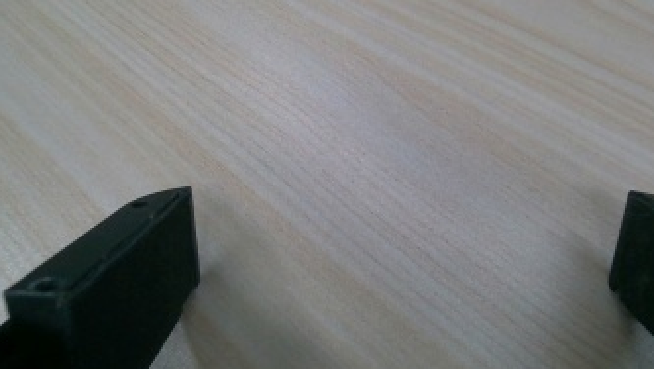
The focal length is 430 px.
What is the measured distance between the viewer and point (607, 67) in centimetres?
11.7

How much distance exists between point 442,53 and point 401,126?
0.029 meters

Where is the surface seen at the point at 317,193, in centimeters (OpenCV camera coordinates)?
(-0.2, 0.2, 10.7)

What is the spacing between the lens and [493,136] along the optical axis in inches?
4.34

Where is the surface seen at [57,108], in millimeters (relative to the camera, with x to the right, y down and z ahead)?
(-75, -21, 124)

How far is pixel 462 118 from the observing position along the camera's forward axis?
11.3cm

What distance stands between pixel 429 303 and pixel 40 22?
14.4cm

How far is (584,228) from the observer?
0.320 feet

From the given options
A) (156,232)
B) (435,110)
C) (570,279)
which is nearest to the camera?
(156,232)

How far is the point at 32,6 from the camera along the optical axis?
14.3cm

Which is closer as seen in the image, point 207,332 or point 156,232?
point 156,232

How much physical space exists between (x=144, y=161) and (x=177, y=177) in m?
0.011

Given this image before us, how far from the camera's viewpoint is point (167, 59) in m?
0.129

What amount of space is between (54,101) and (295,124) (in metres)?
0.070

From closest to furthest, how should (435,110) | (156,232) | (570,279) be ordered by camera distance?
(156,232) < (570,279) < (435,110)

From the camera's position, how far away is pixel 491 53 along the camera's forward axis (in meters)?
0.122

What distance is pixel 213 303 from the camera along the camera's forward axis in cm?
9.8

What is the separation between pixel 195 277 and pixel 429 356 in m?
0.053

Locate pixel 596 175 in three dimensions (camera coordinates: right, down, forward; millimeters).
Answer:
(69, -2, 103)

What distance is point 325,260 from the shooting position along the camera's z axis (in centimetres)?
10.0

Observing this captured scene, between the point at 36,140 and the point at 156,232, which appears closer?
the point at 156,232

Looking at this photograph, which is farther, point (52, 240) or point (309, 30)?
point (309, 30)

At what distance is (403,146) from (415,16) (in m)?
0.048
